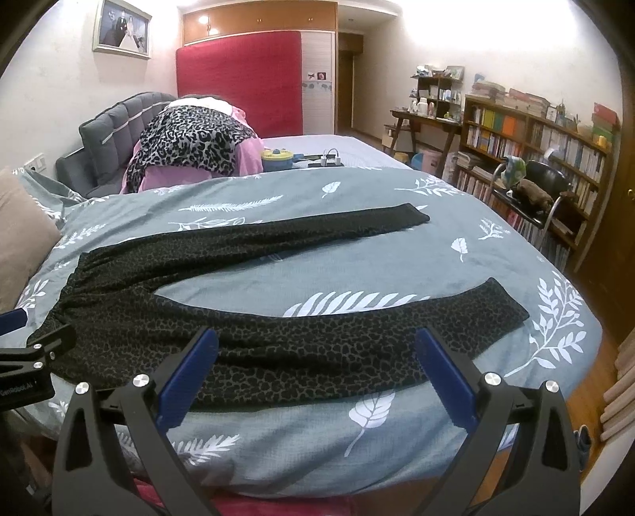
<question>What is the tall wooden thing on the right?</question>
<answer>It's a bookcase filled with books.</answer>
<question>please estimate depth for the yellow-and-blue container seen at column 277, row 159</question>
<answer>4 ft</answer>
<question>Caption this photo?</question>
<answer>Leopard-print pants spread on a bed</answer>
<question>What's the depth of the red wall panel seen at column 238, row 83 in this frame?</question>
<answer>8 ft</answer>
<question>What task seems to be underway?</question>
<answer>Folding a pair of pants</answer>
